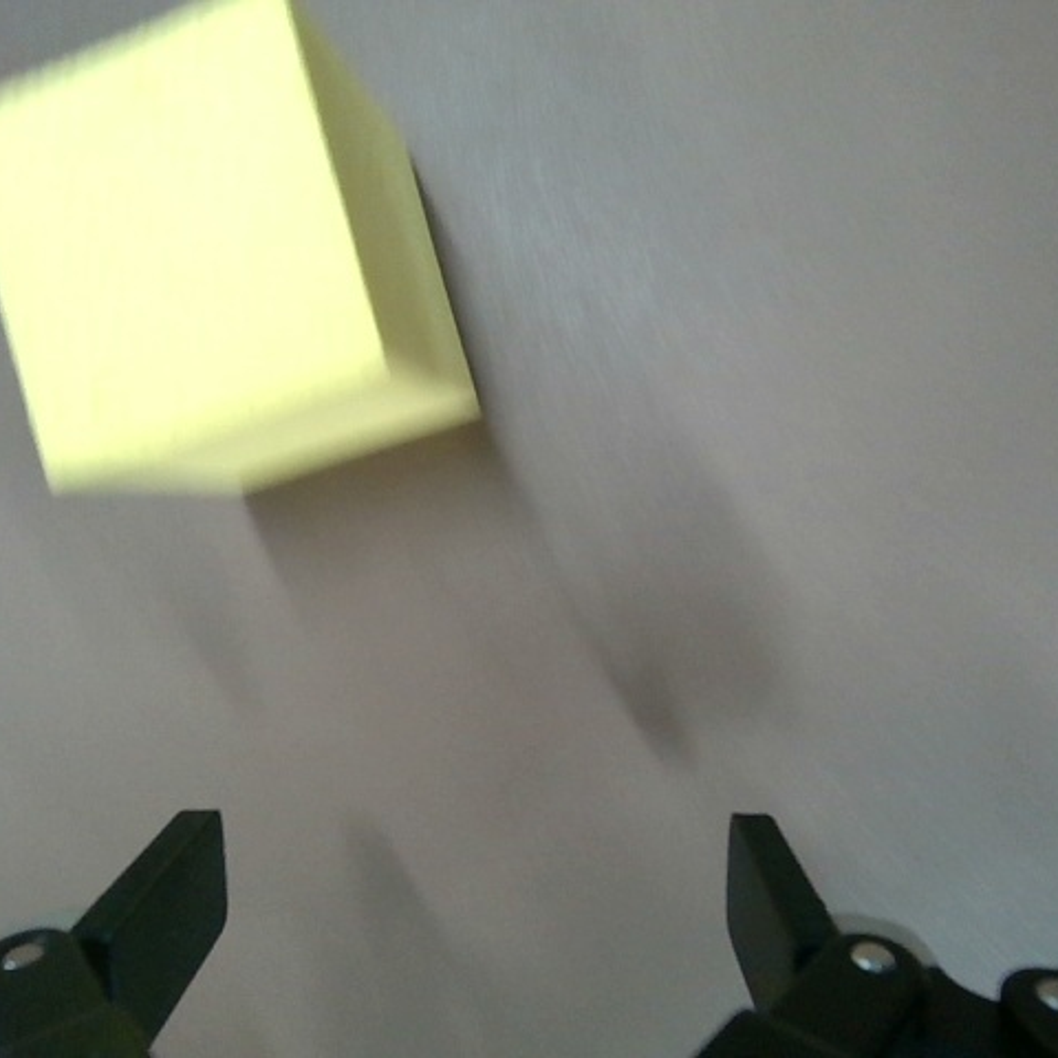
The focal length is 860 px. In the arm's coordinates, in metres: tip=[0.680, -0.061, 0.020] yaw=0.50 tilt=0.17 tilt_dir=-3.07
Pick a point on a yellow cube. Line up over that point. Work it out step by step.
Yellow cube: pixel (206, 243)
Where the gripper would land: (502, 814)
Error right in the picture ~ -0.032 m
Error up in the picture ~ 0.110 m
Picture right, in the arm's axes = (cos(yaw), sin(yaw)) = (cos(0.50), sin(0.50)) = (0.878, 0.479)
Picture up, in the arm's axes = (-sin(yaw), cos(yaw)) = (-0.479, 0.878)
Move = error right * picture right + error up * picture up = -0.032 * (0.878, 0.479) + 0.110 * (-0.479, 0.878) = (-0.081, 0.081) m
New position = tip + move = (0.680, -0.061) + (-0.081, 0.081) = (0.599, 0.020) m
Distance to move = sqrt((-0.081)**2 + 0.081**2) = 0.115 m
Lined up before the move (within 0.02 m)? 0.115 >= 0.02, so no
